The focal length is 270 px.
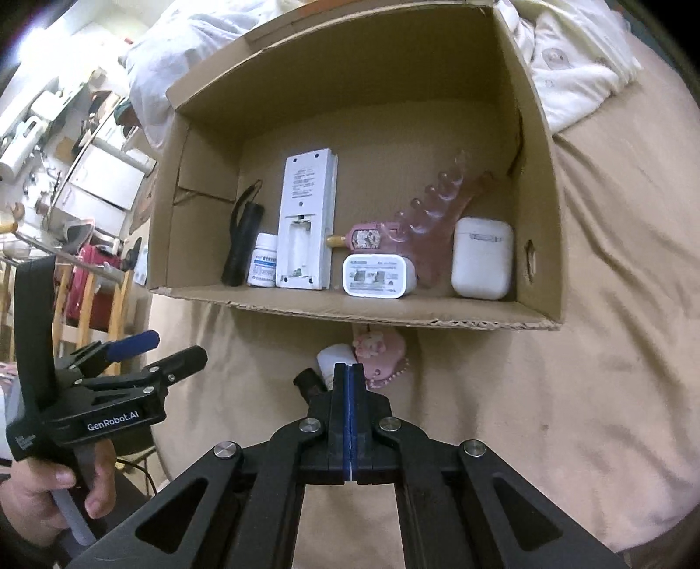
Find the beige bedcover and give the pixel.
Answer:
[613,350]

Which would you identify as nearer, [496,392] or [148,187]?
[496,392]

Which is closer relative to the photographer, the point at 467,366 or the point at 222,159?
the point at 467,366

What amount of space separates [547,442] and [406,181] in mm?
215

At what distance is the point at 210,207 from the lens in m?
0.239

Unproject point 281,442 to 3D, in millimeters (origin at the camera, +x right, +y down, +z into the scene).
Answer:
(-20, 42, 72)

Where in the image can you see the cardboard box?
[350,313]

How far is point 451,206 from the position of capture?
6.50 inches

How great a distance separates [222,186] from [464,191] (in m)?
0.237

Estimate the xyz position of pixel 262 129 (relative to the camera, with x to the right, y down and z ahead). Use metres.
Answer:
(-0.092, -0.188, 0.235)

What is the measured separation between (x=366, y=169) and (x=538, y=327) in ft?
0.586

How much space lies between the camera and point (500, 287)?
0.155m

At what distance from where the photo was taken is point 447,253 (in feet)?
0.575

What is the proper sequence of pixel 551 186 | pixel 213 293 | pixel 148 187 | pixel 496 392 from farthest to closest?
pixel 148 187, pixel 213 293, pixel 496 392, pixel 551 186

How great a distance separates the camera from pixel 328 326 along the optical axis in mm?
208

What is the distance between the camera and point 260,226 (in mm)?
251

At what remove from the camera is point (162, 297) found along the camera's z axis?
32.9 cm

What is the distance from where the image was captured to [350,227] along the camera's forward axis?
212mm

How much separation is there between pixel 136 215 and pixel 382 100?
2576mm
